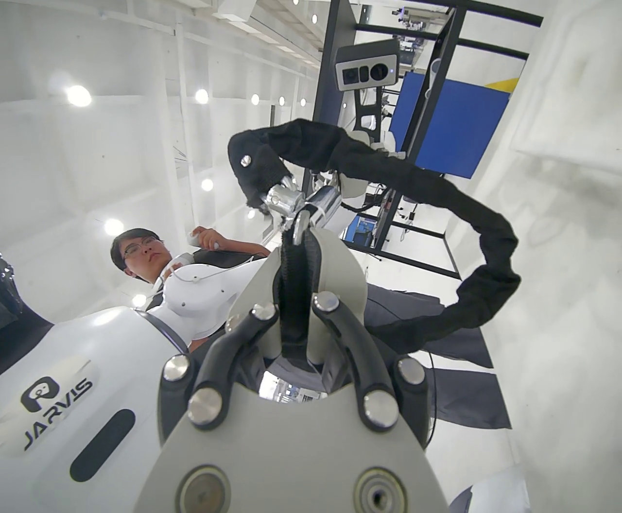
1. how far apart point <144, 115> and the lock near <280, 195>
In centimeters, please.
About 444.2 centimeters.
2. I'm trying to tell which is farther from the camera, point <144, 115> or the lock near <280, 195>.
My answer is point <144, 115>.
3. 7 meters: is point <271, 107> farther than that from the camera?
No.
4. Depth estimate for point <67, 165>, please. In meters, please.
2.603 meters or so.
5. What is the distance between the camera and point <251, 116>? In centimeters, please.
It's 522.9 centimeters away.
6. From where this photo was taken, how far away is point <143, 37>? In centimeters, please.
Roughly 304.2 centimeters.
